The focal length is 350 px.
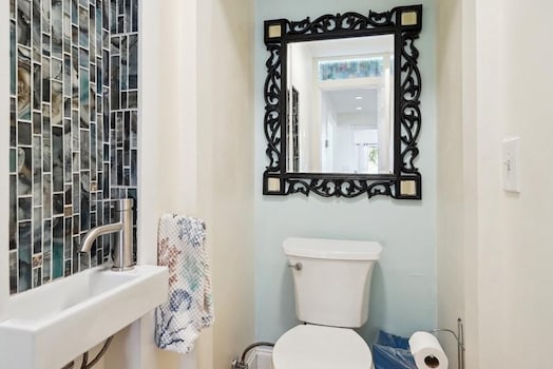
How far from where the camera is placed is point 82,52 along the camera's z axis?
0.86 meters

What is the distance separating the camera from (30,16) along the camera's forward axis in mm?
711

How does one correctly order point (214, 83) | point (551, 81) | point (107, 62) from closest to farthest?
point (551, 81), point (107, 62), point (214, 83)

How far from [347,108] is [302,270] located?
85cm

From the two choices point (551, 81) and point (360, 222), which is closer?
point (551, 81)

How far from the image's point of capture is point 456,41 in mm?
1234

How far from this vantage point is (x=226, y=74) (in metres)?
1.50

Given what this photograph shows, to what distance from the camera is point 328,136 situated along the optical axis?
6.03ft

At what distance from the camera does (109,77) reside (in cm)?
95

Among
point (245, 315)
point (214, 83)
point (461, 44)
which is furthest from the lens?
point (245, 315)

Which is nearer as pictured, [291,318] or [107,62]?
[107,62]

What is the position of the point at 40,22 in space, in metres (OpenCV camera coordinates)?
(-0.50, -0.34, 0.74)

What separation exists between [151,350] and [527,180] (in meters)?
1.09

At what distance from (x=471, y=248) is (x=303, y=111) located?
3.60 feet

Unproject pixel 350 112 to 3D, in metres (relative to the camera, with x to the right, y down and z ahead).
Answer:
(0.38, -0.37, 1.81)

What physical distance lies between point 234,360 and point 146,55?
4.35 ft

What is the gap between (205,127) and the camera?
1.26 meters

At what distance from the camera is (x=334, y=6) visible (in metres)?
1.82

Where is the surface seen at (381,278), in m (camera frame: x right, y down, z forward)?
(0.53, 0.48, 1.78)

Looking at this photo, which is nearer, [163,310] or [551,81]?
[551,81]

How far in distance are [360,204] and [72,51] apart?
1390 millimetres

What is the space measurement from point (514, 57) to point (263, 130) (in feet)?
3.94

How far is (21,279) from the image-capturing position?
69 centimetres
